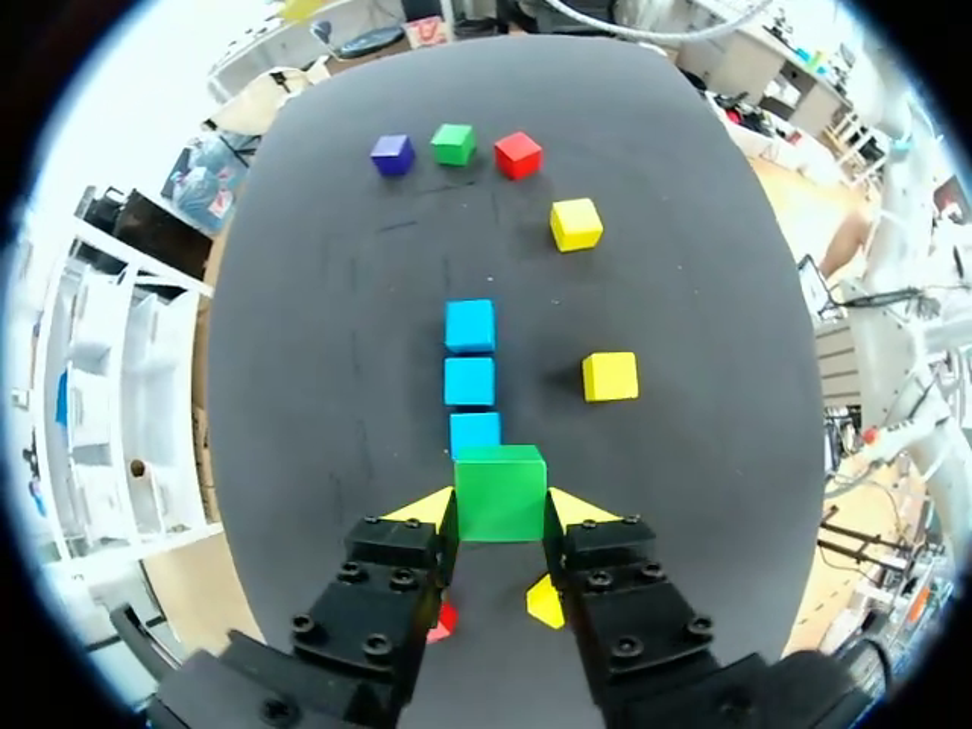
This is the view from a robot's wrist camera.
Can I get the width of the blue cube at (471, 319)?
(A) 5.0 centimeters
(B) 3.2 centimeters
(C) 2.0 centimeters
(B)
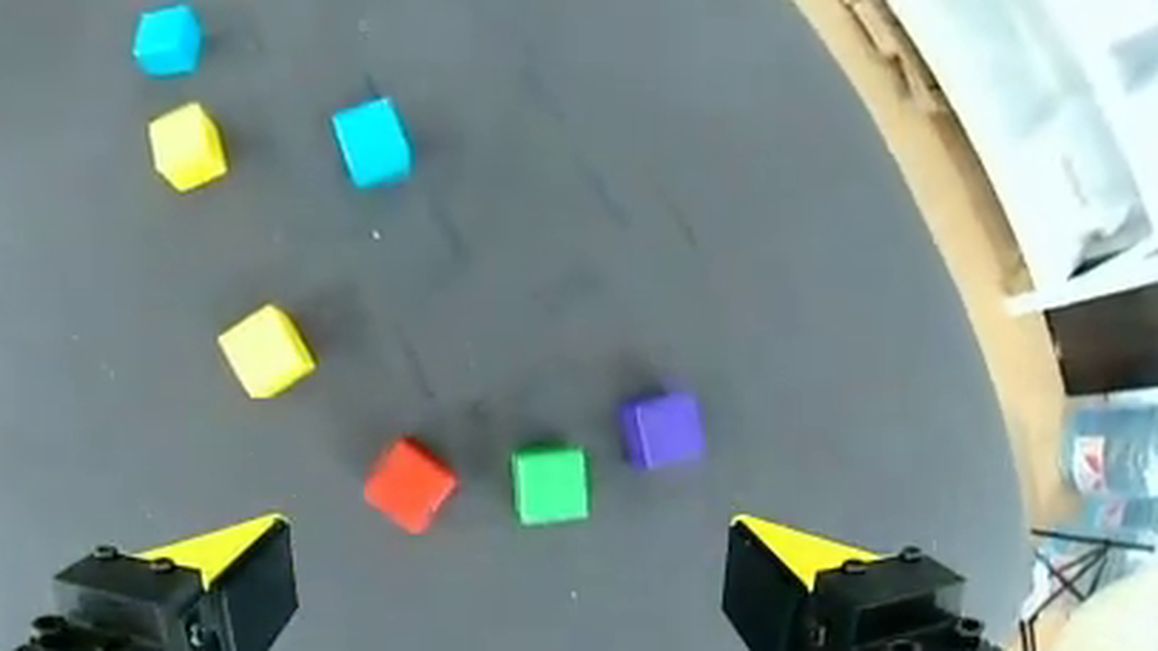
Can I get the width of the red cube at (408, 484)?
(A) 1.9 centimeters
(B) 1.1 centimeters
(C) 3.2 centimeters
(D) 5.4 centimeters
(C)
